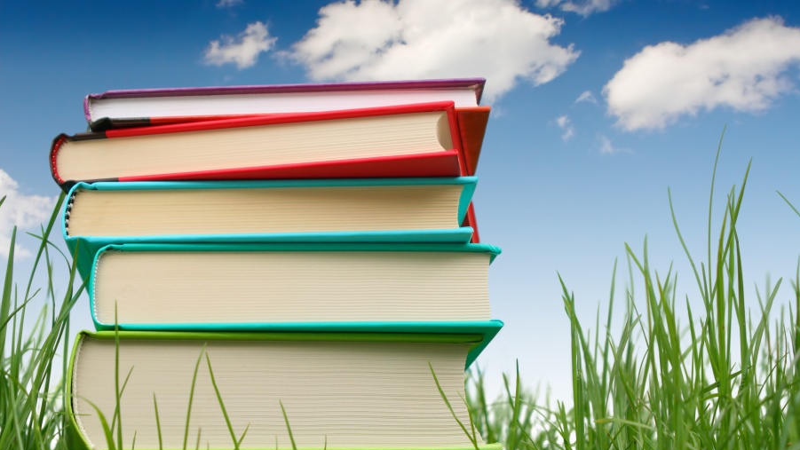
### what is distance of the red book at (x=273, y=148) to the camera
36.2 cm

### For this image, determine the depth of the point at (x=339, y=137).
36.1 cm

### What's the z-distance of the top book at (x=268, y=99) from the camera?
38.2 cm

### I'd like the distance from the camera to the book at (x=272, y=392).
33.4 cm

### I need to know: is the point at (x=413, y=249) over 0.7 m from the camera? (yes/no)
no

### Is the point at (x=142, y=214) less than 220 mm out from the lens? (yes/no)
no

